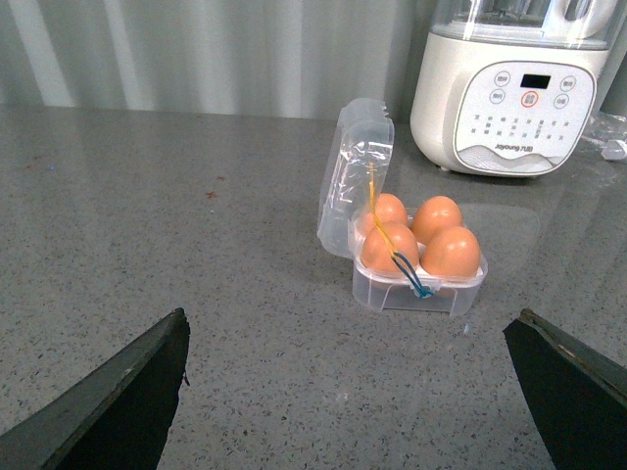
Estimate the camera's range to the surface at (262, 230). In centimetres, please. 39.1 centimeters.
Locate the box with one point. (400, 297)
